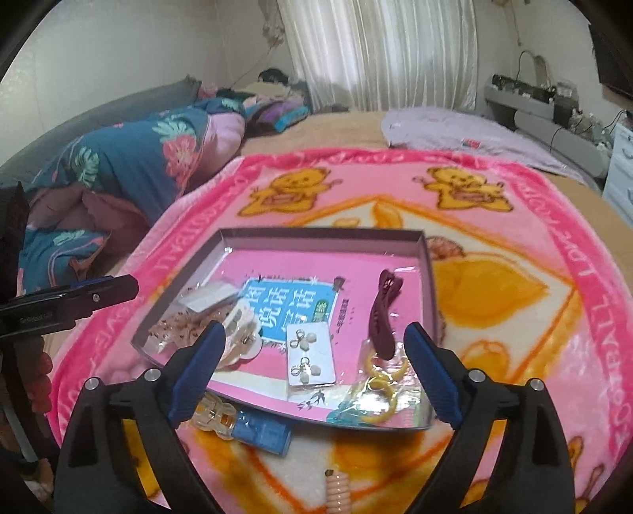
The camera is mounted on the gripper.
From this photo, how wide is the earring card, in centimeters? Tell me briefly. The width of the earring card is 4cm.
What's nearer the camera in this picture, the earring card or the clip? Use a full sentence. In the comparison between the earring card and the clip, the closer to the camera is the clip.
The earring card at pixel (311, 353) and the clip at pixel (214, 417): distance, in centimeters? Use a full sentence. The 3D distance between the earring card and the clip comes to 11cm.
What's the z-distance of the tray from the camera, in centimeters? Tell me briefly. The tray has a depth from the camera of 32cm.
